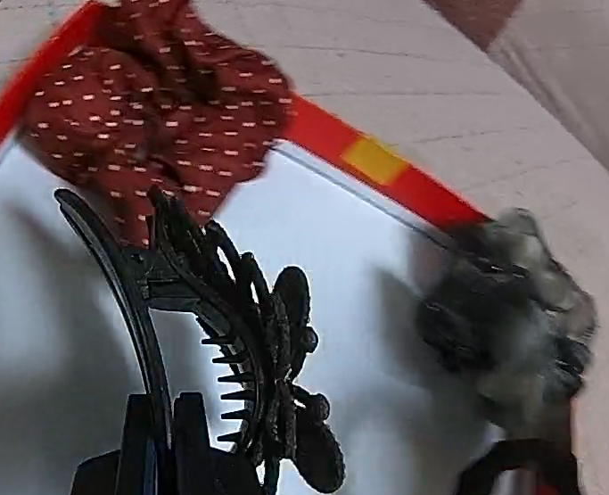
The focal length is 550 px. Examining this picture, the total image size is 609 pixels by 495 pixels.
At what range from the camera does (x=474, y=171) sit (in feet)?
1.095

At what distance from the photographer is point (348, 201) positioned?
0.239m

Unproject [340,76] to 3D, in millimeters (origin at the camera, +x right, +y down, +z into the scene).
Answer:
(23, -96, 302)

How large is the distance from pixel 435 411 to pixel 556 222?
222 millimetres

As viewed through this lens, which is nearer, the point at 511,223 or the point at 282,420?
the point at 282,420

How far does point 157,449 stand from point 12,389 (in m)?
0.059

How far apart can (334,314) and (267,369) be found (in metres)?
0.090

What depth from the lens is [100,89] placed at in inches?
6.50

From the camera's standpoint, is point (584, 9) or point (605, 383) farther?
point (584, 9)

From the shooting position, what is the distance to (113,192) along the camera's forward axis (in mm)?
156

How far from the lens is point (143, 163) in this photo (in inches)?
6.30

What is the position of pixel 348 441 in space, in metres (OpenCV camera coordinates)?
(0.017, 0.066, 0.181)

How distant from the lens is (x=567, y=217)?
387 mm

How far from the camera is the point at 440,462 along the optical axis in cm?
20.1

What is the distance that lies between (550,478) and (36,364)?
157mm

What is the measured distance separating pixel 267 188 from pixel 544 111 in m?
0.377

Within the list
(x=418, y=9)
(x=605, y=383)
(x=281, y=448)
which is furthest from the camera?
(x=418, y=9)

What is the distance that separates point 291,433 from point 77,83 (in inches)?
5.01

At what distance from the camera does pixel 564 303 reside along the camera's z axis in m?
0.229

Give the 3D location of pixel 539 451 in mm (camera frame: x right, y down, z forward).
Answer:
(72, 57, 144)

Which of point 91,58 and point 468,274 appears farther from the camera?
point 468,274

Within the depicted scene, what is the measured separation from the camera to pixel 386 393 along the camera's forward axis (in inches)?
7.91

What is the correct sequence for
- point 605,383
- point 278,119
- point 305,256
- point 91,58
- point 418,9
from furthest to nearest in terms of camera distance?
point 418,9 > point 605,383 > point 305,256 > point 278,119 > point 91,58
